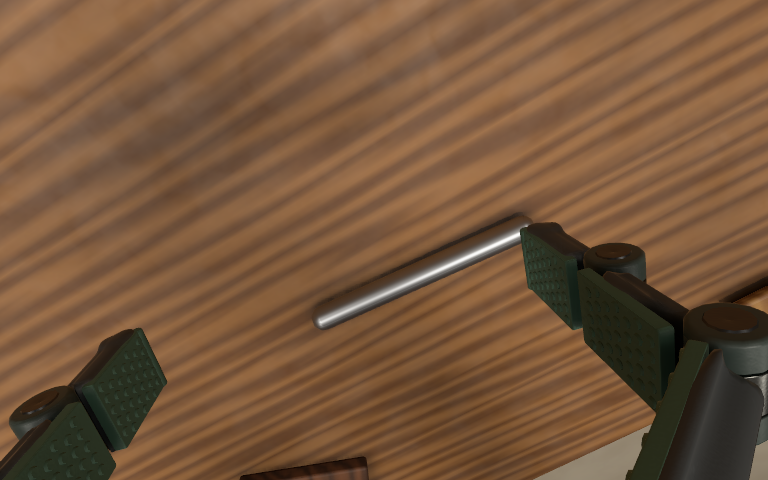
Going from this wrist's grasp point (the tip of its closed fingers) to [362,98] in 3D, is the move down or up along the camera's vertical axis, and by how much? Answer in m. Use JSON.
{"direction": "up", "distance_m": 0.130}

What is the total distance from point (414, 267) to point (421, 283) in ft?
0.051

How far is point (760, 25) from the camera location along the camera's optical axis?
36.1cm

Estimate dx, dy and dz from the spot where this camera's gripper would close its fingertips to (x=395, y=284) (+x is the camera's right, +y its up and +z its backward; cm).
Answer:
(2.6, -1.5, -24.2)

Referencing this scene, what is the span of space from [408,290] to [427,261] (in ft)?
0.102

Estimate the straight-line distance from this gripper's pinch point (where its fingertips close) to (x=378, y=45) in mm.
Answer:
228

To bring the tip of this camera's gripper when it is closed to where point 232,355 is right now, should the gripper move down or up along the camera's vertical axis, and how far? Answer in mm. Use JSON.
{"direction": "down", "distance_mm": 89}

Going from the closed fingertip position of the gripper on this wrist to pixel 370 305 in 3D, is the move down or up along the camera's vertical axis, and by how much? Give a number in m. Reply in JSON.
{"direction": "down", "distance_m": 0.035}

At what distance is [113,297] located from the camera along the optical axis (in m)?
0.402

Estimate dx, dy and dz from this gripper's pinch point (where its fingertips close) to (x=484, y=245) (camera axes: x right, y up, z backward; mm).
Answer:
(103, 19, -234)

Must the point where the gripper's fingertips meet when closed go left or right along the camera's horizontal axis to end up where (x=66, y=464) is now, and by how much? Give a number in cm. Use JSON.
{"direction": "left", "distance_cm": 6.4}

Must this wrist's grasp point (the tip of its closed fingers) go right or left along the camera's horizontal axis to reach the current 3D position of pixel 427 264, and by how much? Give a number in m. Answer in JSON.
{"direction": "right", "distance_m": 0.054}

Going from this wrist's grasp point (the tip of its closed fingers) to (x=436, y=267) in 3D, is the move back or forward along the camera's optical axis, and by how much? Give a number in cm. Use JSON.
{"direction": "forward", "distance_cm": 23.8}

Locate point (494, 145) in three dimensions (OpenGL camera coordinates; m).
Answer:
(0.090, 0.077, -0.380)

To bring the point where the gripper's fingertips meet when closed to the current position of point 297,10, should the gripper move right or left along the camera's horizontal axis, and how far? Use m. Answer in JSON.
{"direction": "left", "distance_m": 0.042}

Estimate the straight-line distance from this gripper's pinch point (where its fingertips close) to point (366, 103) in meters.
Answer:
0.219

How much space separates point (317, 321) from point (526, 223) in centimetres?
20.4

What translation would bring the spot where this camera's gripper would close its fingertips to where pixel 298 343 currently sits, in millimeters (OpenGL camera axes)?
(-68, -78, -287)

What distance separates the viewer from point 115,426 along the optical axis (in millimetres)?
139

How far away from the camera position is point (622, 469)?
211.6 cm
